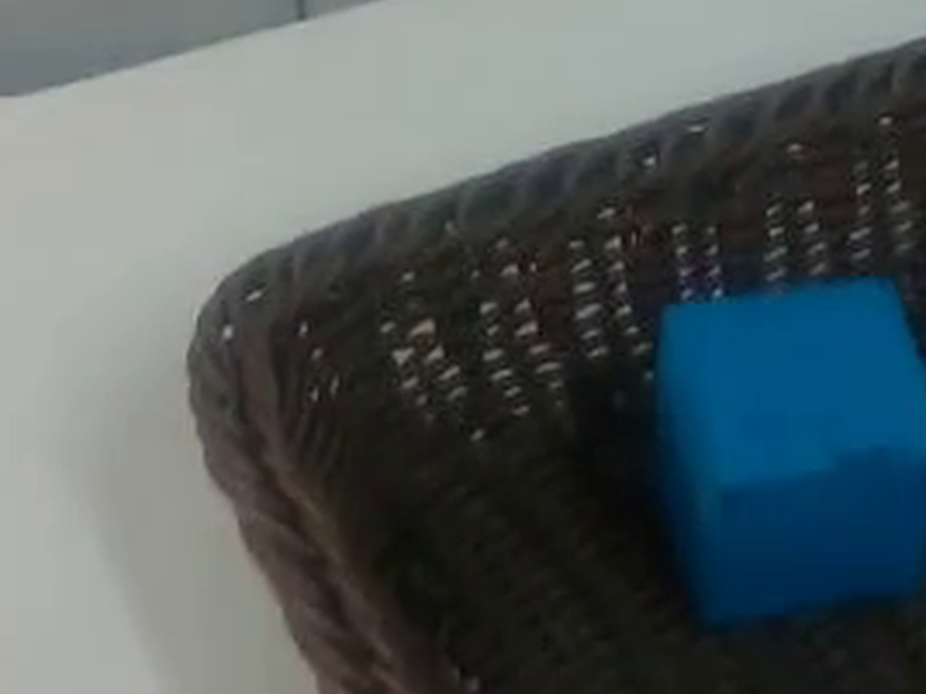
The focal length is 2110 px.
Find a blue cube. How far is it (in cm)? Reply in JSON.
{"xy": [803, 443], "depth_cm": 41.9}
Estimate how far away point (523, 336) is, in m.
0.46
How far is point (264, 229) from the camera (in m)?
0.52
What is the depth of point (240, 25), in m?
0.58
